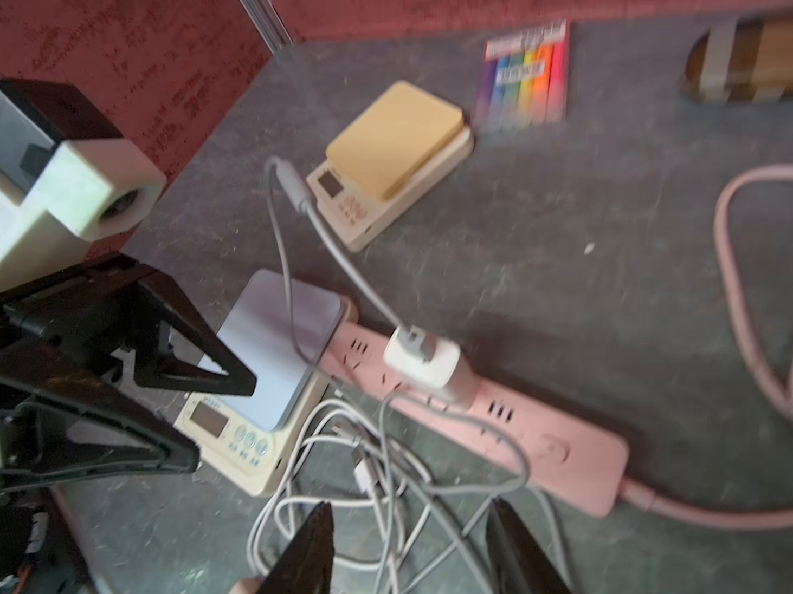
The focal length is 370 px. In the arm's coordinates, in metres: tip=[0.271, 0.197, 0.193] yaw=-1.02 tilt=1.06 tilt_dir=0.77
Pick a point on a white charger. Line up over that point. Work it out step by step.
White charger: pixel (421, 363)
Going straight down, the gripper lands at: (506, 548)
Error right in the image ≈ -0.025 m
Error up in the image ≈ 0.086 m
Image right, in the arm's axes = (cos(yaw), sin(yaw)) = (cos(-1.02), sin(-1.02)) = (0.523, -0.852)
Image up, in the arm's axes = (-sin(yaw), cos(yaw)) = (0.852, 0.523)
Move = error right × image right + error up × image up = -0.025 × (0.523, -0.852) + 0.086 × (0.852, 0.523) = (0.060, 0.066) m
New position = tip + move = (0.271, 0.197) + (0.060, 0.066) = (0.331, 0.263) m
Distance to move = √(0.060² + 0.066²) = 0.089 m
Lined up before moving (within 0.02 m)? 0.089 ≥ 0.02, so no
